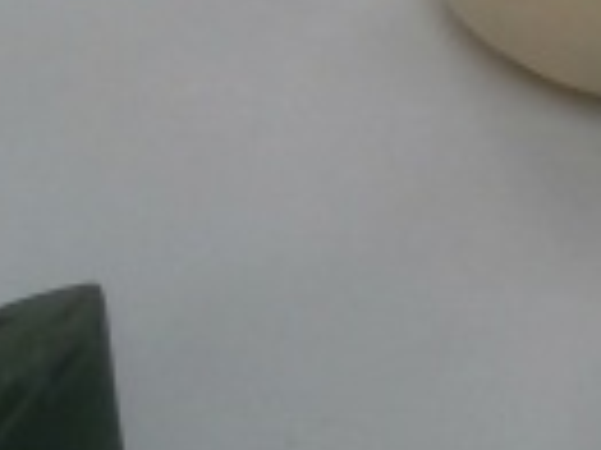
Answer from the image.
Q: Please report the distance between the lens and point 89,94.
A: around 22.0 cm
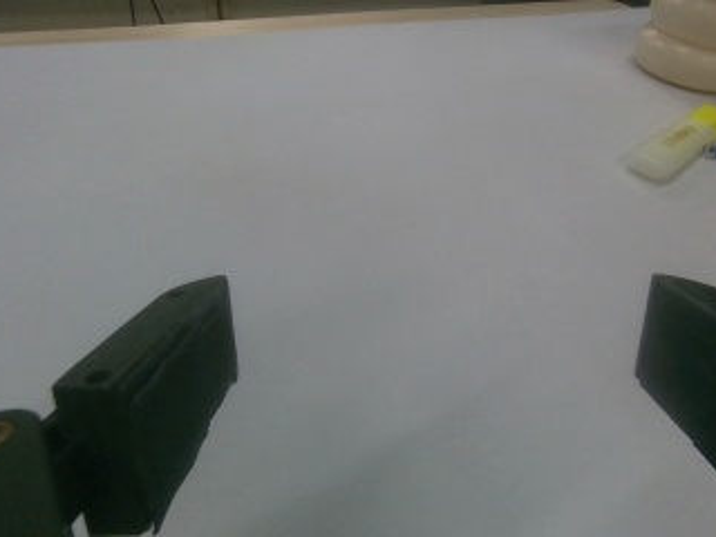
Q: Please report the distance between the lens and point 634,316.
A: around 19.6 cm
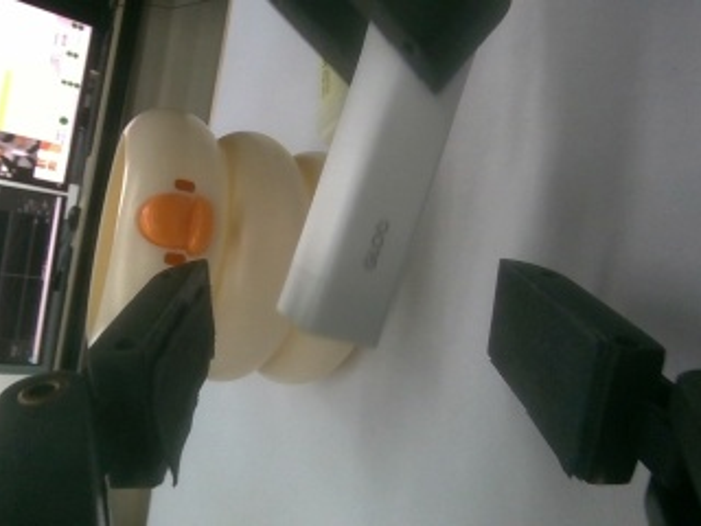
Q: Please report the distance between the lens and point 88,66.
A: around 152.9 cm
